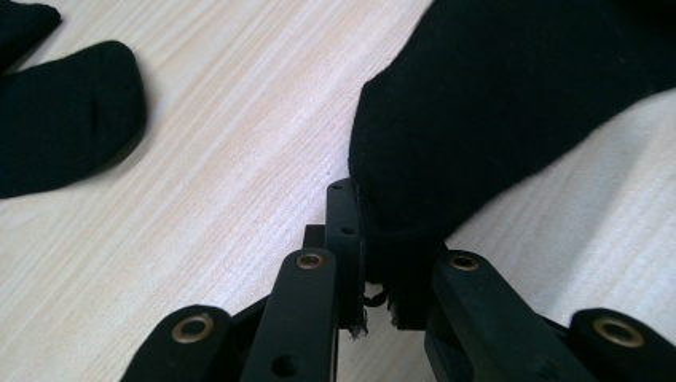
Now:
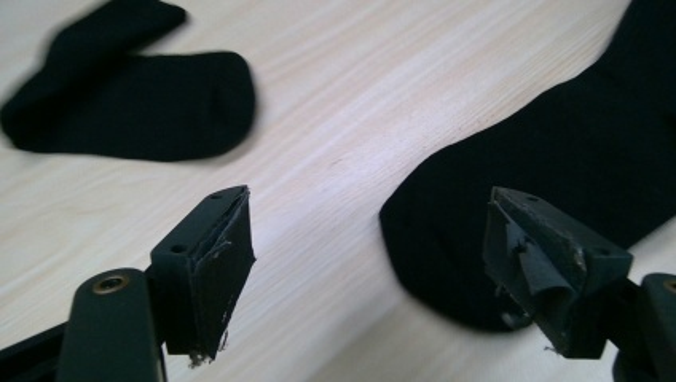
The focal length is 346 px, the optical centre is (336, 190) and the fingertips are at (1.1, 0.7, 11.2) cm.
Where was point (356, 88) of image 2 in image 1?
[259, 44]
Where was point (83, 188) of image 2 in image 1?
out of view
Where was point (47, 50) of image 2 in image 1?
out of view
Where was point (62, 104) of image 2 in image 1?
out of view
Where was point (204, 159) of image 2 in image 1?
[99, 174]
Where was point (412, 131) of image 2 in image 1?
[333, 75]
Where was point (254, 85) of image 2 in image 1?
[141, 72]
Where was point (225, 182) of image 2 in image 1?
[125, 195]
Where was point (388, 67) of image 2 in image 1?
[292, 11]
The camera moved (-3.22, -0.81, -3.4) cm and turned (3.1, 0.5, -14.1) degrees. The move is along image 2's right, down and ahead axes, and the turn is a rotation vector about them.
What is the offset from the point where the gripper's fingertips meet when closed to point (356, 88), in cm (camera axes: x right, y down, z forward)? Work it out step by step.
Match in image 1: (259, 44)
Lens distortion: small
Without the rotation = (259, 44) rotated by (-3.1, -0.5, 14.1) degrees = (292, 51)
Disparity in x = 292 - 356 = -64 px
Pixels from centre = 292 - 336 = -44 px
Depth = (focal length * move right - pixels from centre * move ahead) / disparity = (346 * (-3.22) - (-44) * (-3.4)) / (-64) = (-1114.12 - 149.6) / (-64) = -1263.72 / (-64) = 19.7 cm
Right of the camera = (x - centre x) * depth / focal length = (356 - 336) * 19.7 / 346 = 1.1 cm
Down from the camera = (y - centre y) * depth / focal length = (88 - 190) * 19.7 / 346 = -5.8 cm
Offset = (right, down, depth) - fingertips = (1.1, -5.8, 19.7) - (1.1, 0.7, 11.2) = (0.0, -6.5, 8.5) cm
Between the fingers? no
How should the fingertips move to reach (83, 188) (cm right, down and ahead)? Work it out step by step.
Match in image 1: out of view, so can't triangulate
Estimated depth: about 18.9 cm
Right of the camera: about -14.0 cm
Down from the camera: about -0.1 cm
Offset = (right, down, depth) - fingertips = (-14.0, -0.1, 18.9) - (1.1, 0.7, 11.2) = (-15.1, -0.8, 7.7) cm
Between the fingers? no
